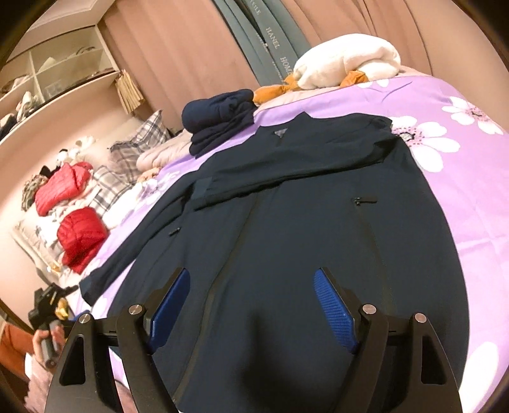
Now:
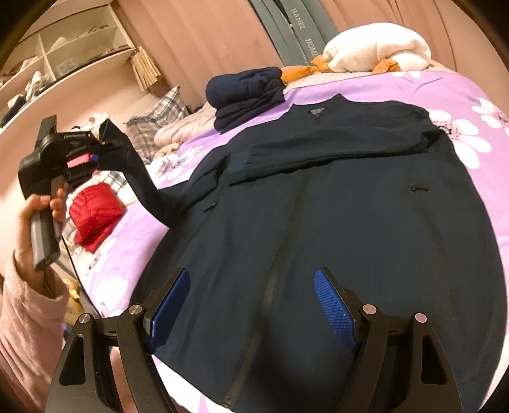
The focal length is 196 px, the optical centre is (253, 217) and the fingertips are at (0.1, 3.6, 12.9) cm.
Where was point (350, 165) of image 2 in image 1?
[298, 185]
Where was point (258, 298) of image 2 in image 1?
[200, 311]
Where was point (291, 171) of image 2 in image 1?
[245, 195]
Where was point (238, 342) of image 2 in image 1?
[182, 350]
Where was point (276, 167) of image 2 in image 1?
[232, 192]
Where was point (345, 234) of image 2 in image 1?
[280, 254]
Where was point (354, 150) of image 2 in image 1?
[304, 169]
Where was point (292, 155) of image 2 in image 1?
[246, 179]
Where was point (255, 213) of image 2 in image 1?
[208, 236]
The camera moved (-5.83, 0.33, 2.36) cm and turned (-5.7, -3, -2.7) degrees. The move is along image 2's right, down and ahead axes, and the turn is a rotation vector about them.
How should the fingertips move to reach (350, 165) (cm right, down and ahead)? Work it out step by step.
Match in image 1: (298, 185)
Lens distortion: too large to triangulate
Depth ~ 26.1 cm
Right of the camera ~ 14.6 cm
Down from the camera ~ -7.8 cm
Offset = (right, down, depth) - fingertips = (14.6, -7.8, 26.1) - (0.1, 3.6, 12.9) = (14.5, -11.4, 13.2) cm
If I closed now, would that point be between the fingertips? no
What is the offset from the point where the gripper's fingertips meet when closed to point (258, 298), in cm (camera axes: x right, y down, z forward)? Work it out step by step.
Match in image 1: (200, 311)
Lens distortion: too large to triangulate
Depth ~ 18.7 cm
Right of the camera ~ 0.5 cm
Down from the camera ~ 8.2 cm
Offset = (right, down, depth) - fingertips = (0.5, 8.2, 18.7) - (0.1, 3.6, 12.9) = (0.4, 4.6, 5.8) cm
If I closed now, would that point be between the fingertips? no
